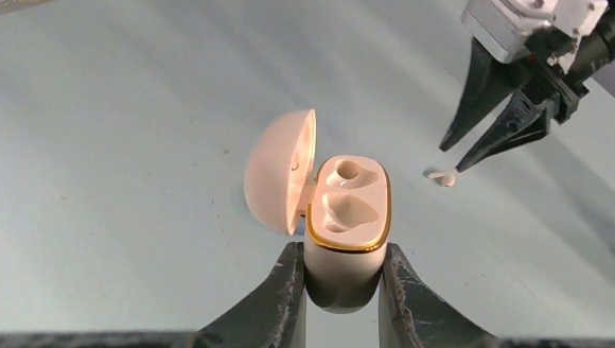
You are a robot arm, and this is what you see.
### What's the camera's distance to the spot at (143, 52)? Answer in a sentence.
The distance from the camera to the spot at (143, 52) is 51.0 centimeters.

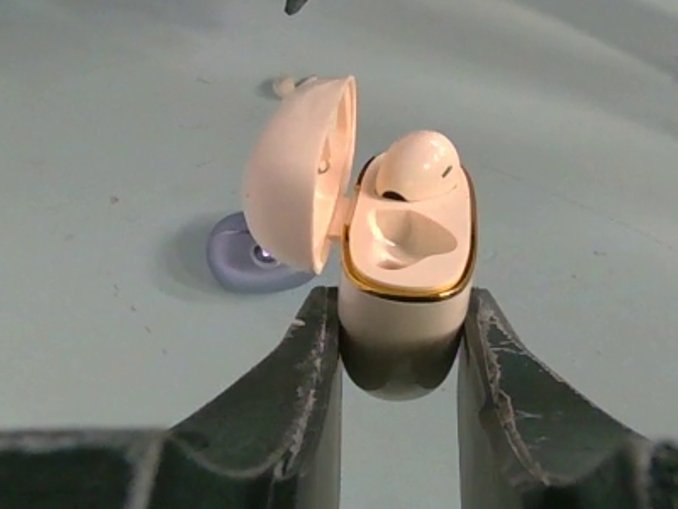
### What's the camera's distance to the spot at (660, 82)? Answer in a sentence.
The distance from the camera to the spot at (660, 82) is 52.9 centimeters.

